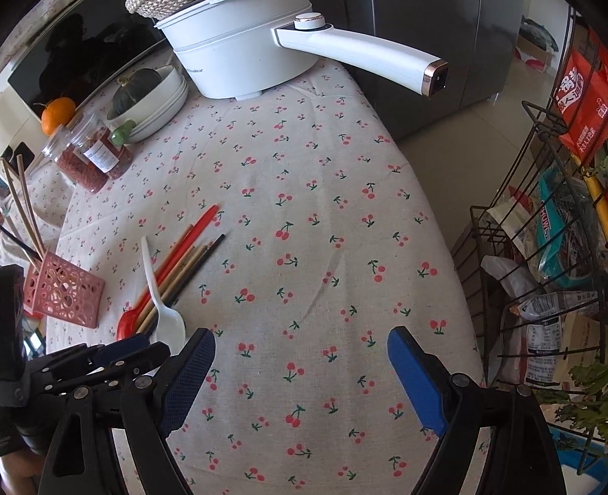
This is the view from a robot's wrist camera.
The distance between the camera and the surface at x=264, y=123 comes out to 12 inches.
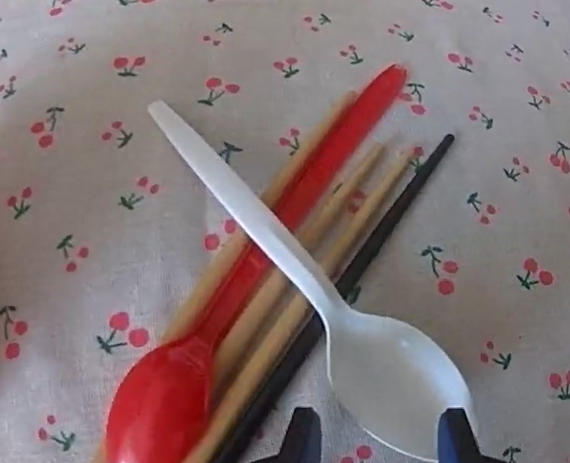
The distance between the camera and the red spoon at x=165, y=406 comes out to 5 inches.
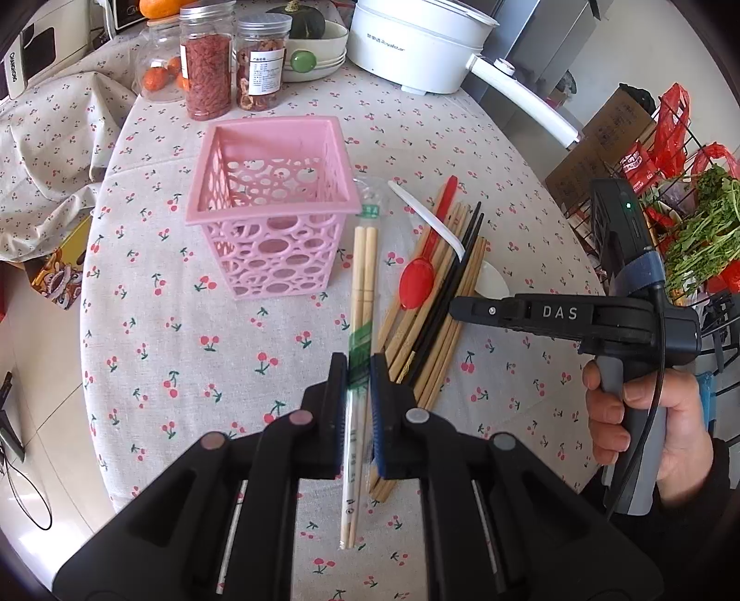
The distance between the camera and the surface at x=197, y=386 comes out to 6 inches.
